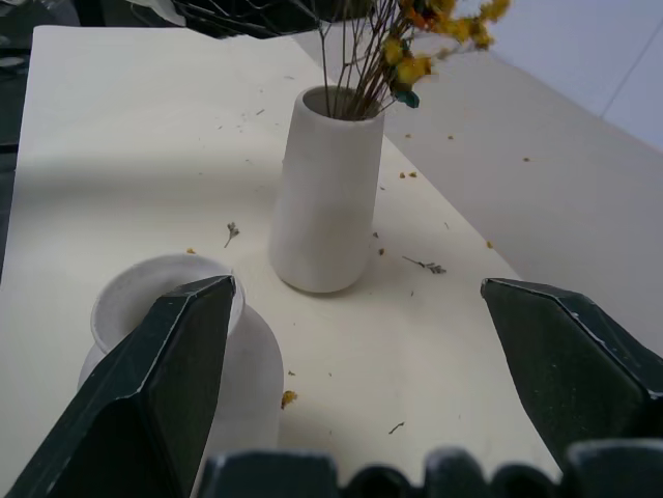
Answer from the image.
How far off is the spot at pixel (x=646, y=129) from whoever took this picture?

587 millimeters

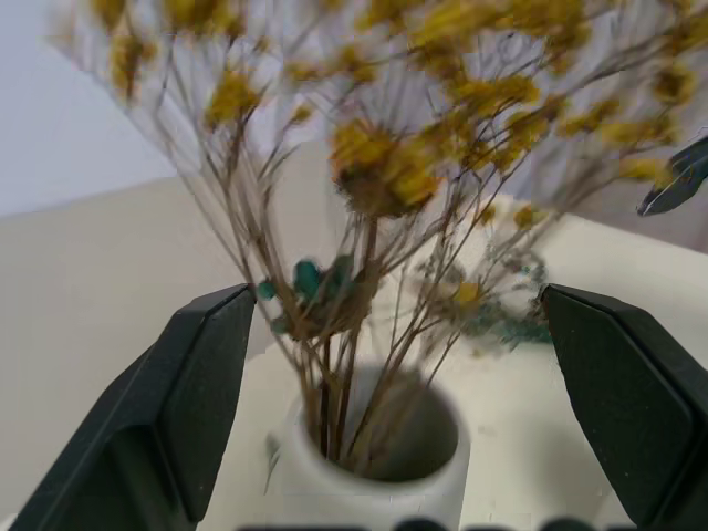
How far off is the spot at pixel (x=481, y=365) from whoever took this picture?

381 millimeters

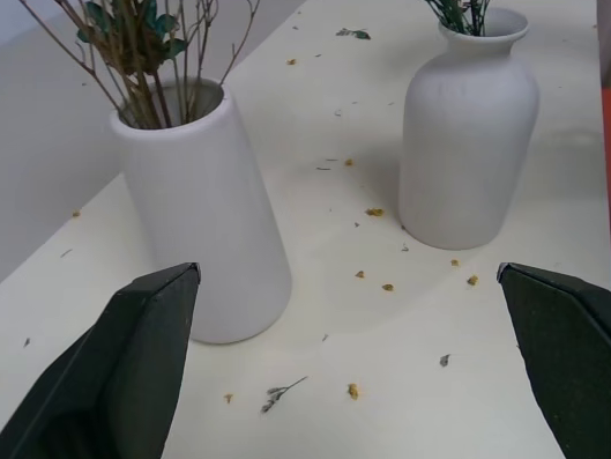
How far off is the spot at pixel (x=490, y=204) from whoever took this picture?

286 millimeters

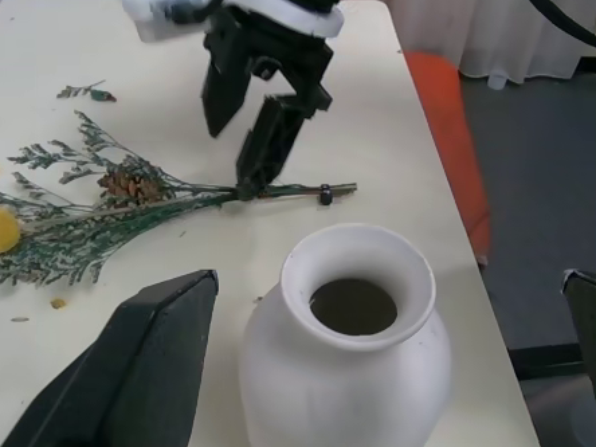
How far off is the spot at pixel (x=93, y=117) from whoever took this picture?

450 millimeters

